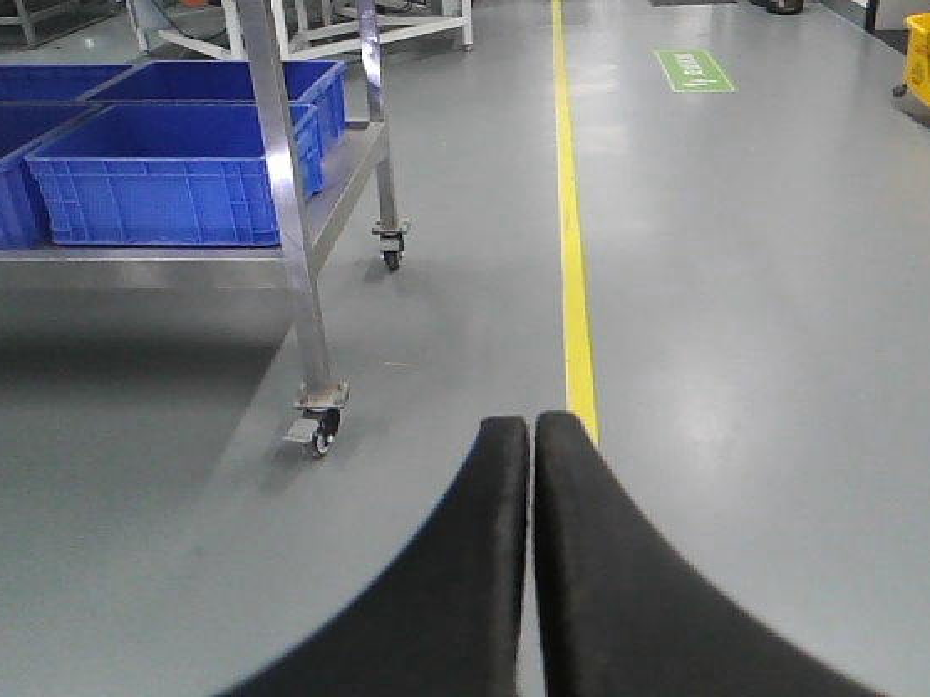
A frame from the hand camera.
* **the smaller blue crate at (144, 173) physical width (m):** 0.396
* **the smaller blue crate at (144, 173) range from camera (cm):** 140.9
